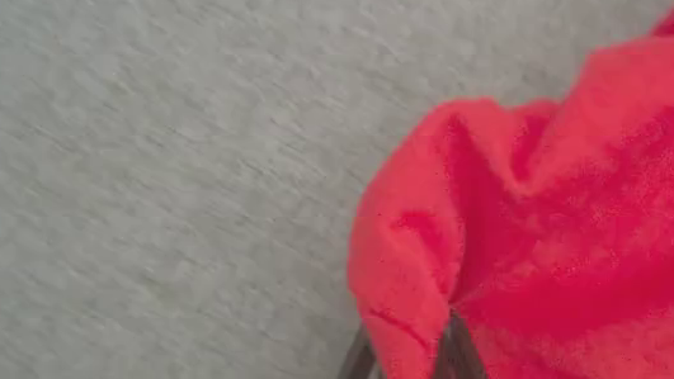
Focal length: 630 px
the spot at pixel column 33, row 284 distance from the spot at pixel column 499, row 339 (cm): 8.9
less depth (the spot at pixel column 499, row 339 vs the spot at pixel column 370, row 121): spot at pixel column 499, row 339
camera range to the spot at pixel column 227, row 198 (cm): 12.6
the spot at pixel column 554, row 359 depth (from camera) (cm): 10.9
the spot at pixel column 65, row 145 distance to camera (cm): 13.3
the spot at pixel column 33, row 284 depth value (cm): 12.4
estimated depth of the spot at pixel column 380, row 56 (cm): 13.5
